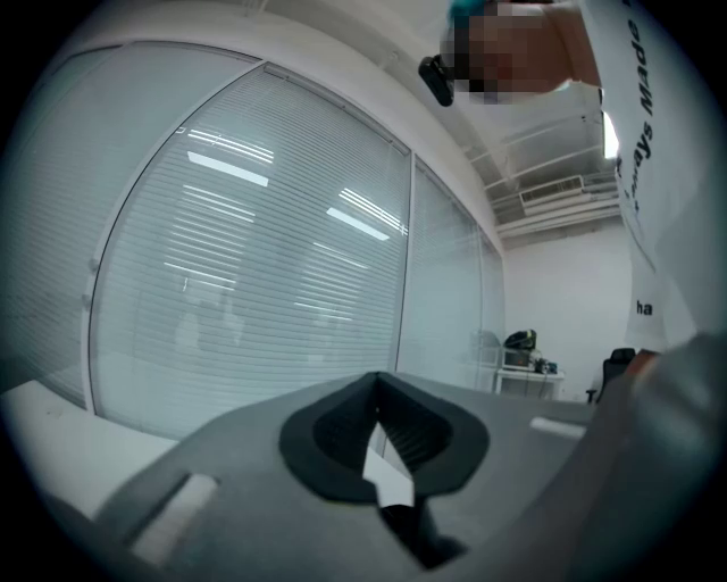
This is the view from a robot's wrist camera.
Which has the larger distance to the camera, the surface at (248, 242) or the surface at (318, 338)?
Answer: the surface at (318, 338)
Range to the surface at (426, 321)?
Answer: 1056 mm
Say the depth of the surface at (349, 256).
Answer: 753 mm
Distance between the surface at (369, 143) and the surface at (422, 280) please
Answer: 952 mm
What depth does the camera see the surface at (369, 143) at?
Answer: 905 mm
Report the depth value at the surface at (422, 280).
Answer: 1060 mm
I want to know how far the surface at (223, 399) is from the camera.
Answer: 401 mm
